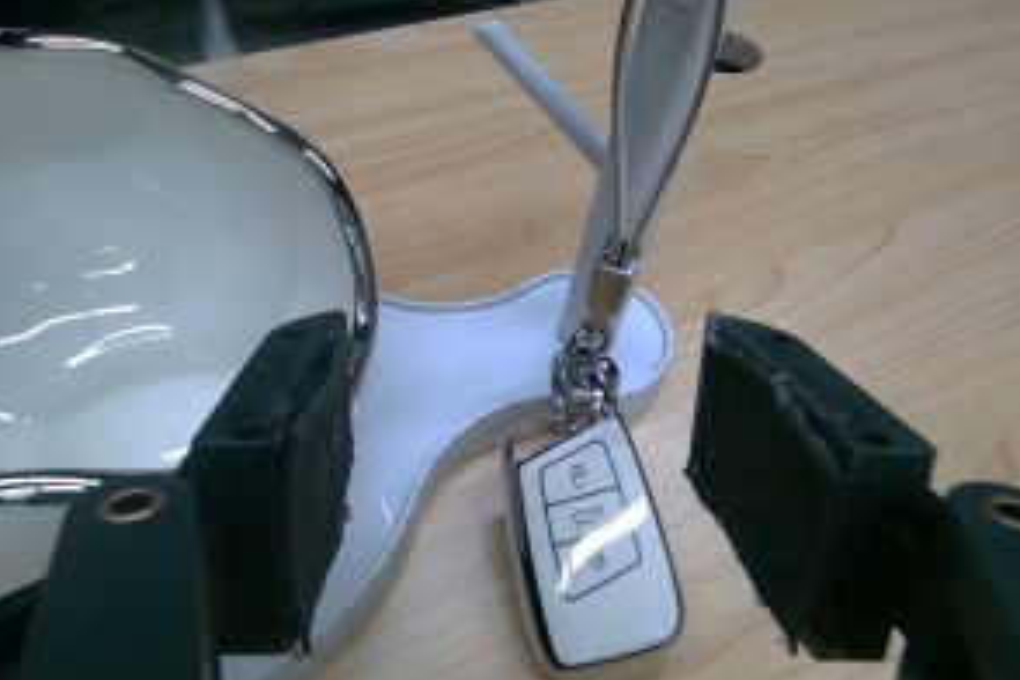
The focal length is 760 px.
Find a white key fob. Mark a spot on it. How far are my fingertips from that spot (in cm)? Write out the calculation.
Where the fingertips would meet: pixel (515, 379), depth ~ 11.4 cm
White key fob: pixel (595, 577), depth ~ 19.2 cm
Forward = object depth - fingertip depth = 19.2 - 11.4 = 7.8 cm
Right of the fingertips ~ 2.7 cm
Down from the fingertips ~ 5.6 cm
Distance = sqrt(forward**2 + right**2 + down**2) = sqrt(7.8**2 + 2.7**2 + 5.6**2) = 10.0 cm
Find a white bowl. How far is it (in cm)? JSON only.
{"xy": [29, 227], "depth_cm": 20.1}
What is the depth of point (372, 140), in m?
0.34
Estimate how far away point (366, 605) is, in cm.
20.1
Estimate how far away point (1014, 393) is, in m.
0.26
